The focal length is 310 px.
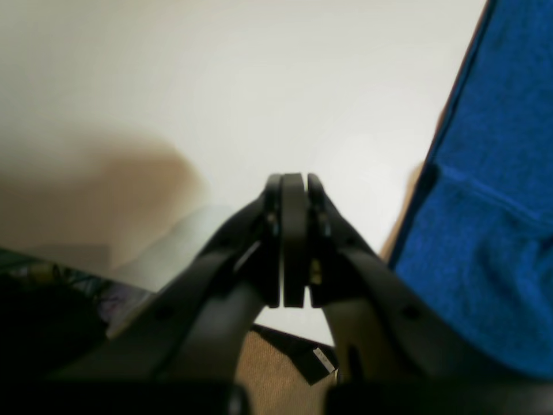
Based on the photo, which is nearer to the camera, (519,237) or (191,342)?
(191,342)

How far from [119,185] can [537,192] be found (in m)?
0.236

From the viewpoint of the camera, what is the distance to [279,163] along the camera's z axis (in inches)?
6.84

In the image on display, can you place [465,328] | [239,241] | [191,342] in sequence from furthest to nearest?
[465,328]
[239,241]
[191,342]

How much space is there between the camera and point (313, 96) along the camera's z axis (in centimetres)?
17.4

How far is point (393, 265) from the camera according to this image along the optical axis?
0.168m

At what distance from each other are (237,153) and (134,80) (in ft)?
0.229

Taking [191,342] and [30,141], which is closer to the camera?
[191,342]

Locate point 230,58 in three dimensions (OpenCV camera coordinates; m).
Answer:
(-0.025, -0.083, 0.176)

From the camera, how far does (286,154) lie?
0.174 m

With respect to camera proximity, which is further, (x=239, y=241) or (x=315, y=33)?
(x=315, y=33)

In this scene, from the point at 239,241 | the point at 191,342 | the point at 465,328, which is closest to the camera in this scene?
the point at 191,342

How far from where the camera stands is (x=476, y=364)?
0.051 meters

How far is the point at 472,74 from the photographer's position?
173 millimetres

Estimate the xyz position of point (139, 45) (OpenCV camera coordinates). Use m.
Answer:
(-0.076, -0.090, 0.178)

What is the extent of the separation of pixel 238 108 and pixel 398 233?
113mm

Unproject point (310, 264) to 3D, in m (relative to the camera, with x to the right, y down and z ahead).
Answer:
(0.011, 0.018, 0.097)

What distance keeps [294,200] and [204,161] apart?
8.8 cm

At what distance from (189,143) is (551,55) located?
214 millimetres

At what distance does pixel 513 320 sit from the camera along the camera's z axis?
0.166m

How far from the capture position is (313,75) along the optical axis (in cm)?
17.5

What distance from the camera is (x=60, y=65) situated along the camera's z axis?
0.587ft
